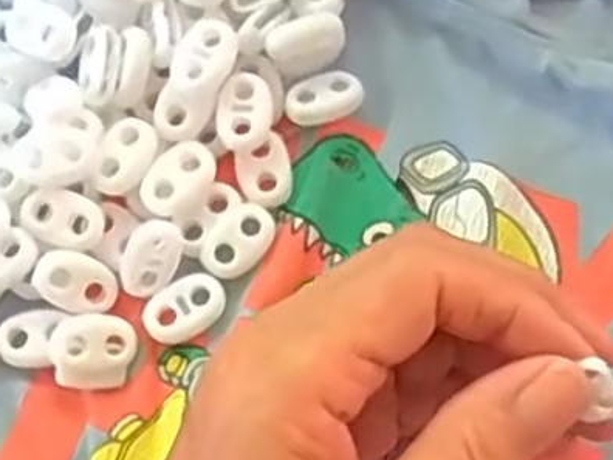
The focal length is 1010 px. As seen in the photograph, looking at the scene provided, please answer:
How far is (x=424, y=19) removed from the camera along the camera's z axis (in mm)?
296

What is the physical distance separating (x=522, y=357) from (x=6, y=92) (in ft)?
0.53

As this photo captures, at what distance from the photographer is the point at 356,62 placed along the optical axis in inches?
11.63

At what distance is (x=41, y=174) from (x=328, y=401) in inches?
4.45

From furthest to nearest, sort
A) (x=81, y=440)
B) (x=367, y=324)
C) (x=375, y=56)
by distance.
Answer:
(x=375, y=56)
(x=81, y=440)
(x=367, y=324)

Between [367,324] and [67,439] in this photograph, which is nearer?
[367,324]

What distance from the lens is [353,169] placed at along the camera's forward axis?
287 millimetres

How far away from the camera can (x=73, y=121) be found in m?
0.28

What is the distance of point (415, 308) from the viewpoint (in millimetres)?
210

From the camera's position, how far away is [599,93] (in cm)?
28.5

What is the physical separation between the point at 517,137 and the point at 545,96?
0.046ft

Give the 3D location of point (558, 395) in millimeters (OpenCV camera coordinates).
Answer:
(53, 35, 214)

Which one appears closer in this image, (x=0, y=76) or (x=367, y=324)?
(x=367, y=324)

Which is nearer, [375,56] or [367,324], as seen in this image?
[367,324]

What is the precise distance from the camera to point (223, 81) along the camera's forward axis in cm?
28.0

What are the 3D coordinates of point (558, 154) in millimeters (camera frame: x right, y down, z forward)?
(72, -22, 289)

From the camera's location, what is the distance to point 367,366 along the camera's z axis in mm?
207

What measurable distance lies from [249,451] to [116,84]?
122mm

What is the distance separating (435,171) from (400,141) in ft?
0.04

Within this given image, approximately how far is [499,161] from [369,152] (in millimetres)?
37

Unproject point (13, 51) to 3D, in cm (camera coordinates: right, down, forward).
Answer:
(-8.2, -5.0, 28.5)

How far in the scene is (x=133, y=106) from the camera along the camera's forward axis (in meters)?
0.29

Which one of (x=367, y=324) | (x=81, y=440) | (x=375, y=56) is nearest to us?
(x=367, y=324)
